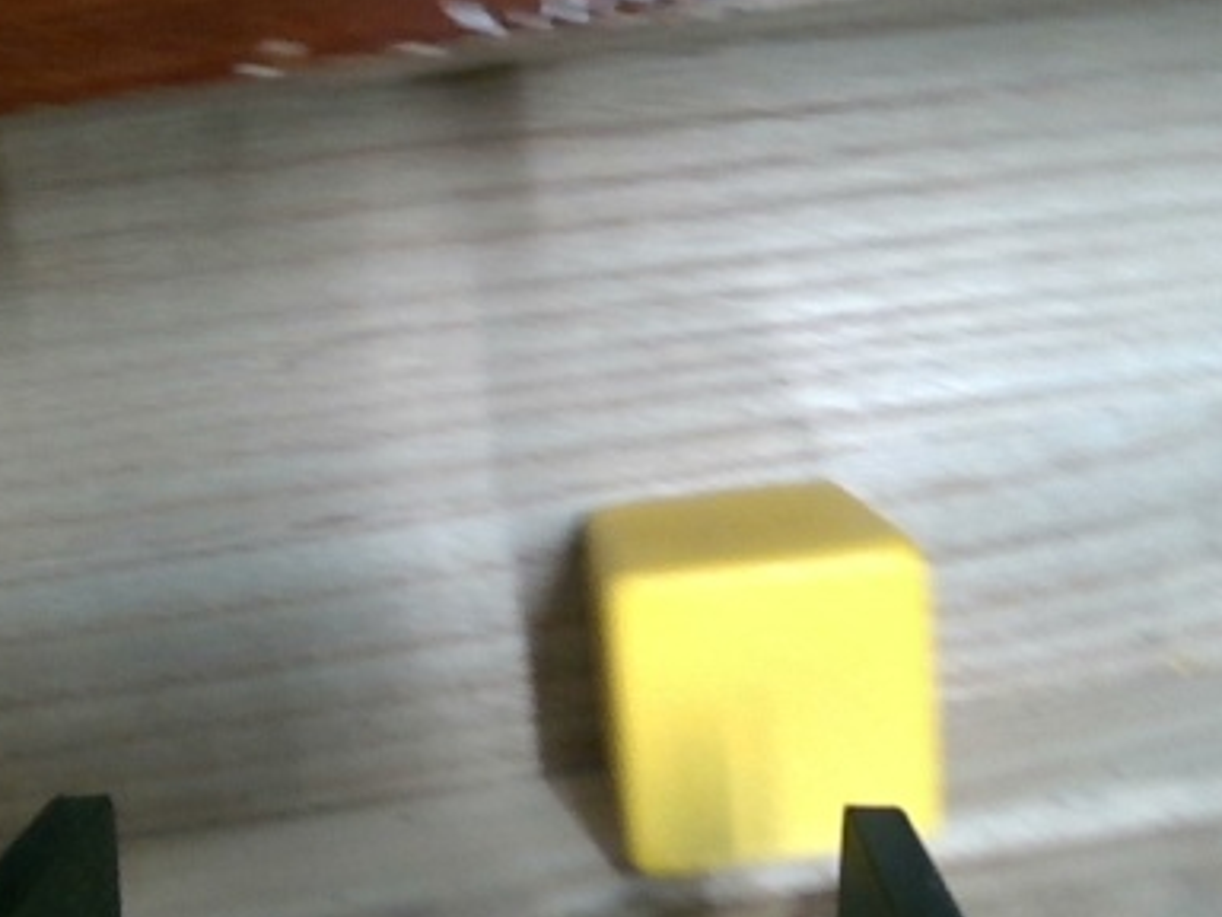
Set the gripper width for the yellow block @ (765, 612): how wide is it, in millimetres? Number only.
51
